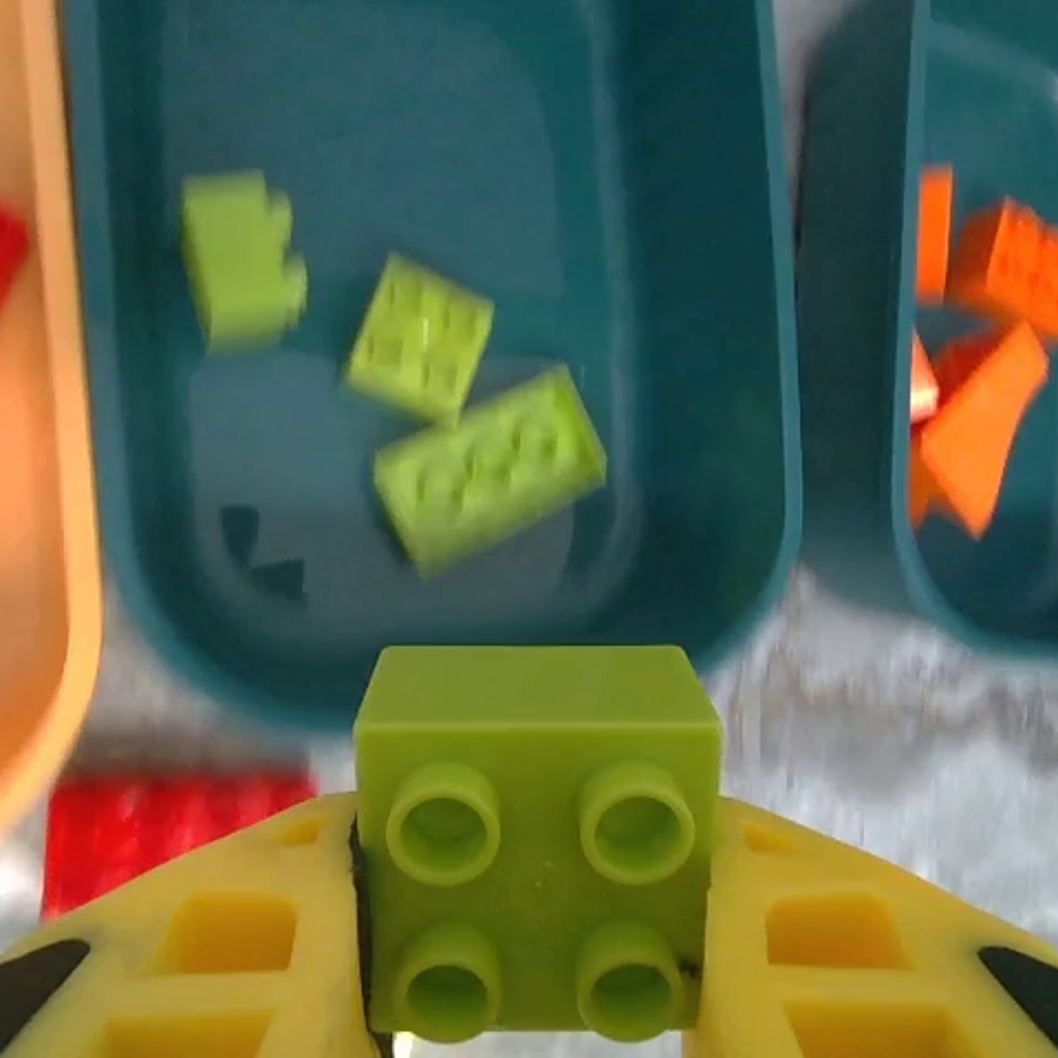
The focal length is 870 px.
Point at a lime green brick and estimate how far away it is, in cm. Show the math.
Position in the image: (541, 781)
Edge pixels: (363, 845), (713, 842)
Apparent size = sqrt((713 - 363)**2 + (845 - 842)**2) = 350 px
Actual size ~ 2.9 cm
Distance from the camera = focal length * actual size / apparent size = 870 * 2.9 / 350 = 7.2 cm
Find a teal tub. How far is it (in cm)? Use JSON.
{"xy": [571, 155], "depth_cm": 27.0}
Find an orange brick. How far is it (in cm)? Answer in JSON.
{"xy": [1017, 270], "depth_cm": 31.0}
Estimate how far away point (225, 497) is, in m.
0.230
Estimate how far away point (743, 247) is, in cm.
23.0
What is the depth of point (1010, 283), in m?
0.312
